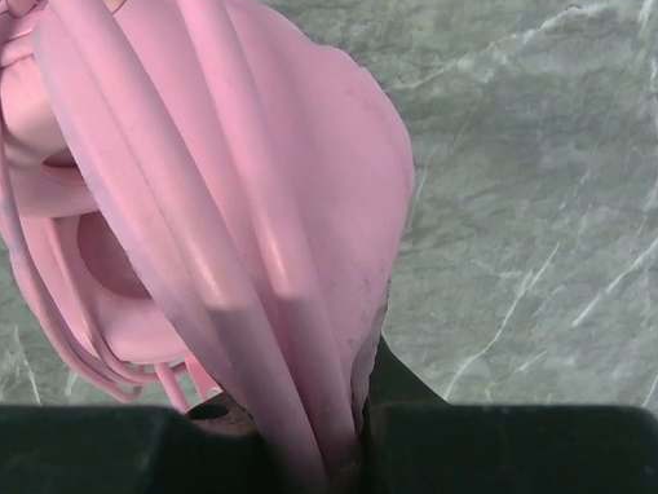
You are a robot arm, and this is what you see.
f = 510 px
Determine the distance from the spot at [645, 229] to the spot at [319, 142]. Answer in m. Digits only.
0.287
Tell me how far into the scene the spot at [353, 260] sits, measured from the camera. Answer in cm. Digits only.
8.0
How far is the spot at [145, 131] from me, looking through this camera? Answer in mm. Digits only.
68
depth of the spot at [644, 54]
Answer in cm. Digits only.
26.2
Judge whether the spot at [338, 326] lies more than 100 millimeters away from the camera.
no
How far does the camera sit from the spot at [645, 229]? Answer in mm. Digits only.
294
